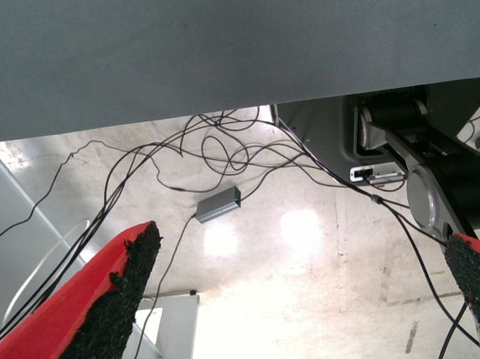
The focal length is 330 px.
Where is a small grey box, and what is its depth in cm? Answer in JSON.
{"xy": [224, 202], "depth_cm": 138.2}
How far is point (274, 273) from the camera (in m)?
1.843
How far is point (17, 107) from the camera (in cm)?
21.8
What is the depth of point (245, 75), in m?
0.217
